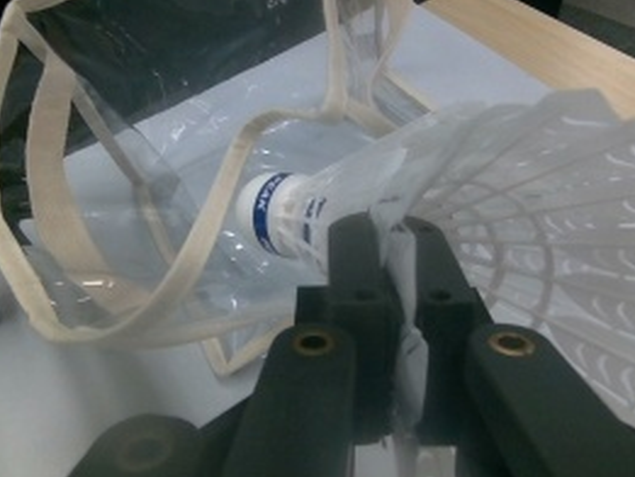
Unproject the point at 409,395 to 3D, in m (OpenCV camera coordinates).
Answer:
(0.014, 0.024, 0.082)

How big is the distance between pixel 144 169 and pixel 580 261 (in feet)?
1.191

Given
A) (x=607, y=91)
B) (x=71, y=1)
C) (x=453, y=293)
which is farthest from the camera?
(x=607, y=91)

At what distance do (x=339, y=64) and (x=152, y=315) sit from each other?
0.434ft

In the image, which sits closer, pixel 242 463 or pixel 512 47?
pixel 242 463

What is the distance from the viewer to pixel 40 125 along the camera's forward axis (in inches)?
11.43

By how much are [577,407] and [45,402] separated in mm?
362

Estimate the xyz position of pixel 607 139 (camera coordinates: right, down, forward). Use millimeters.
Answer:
(86, -29, 153)

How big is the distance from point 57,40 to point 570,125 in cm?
26.4

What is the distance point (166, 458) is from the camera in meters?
0.056

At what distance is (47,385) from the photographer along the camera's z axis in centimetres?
35.2

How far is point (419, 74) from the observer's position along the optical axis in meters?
0.471

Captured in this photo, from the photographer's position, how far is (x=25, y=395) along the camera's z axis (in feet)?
1.151

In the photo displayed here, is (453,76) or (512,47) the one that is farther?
(512,47)

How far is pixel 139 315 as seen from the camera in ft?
0.610

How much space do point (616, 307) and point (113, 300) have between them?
20.4 centimetres

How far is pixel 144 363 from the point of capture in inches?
13.69

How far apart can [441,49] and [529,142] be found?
35.8 centimetres

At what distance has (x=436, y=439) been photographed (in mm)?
80

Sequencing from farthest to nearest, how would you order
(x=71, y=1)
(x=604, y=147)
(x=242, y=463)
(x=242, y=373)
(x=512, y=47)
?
(x=512, y=47) → (x=242, y=373) → (x=71, y=1) → (x=604, y=147) → (x=242, y=463)

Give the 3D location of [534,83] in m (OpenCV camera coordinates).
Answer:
(0.183, -0.130, 0.435)

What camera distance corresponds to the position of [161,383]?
13.28 inches

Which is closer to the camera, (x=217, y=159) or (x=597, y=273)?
(x=597, y=273)
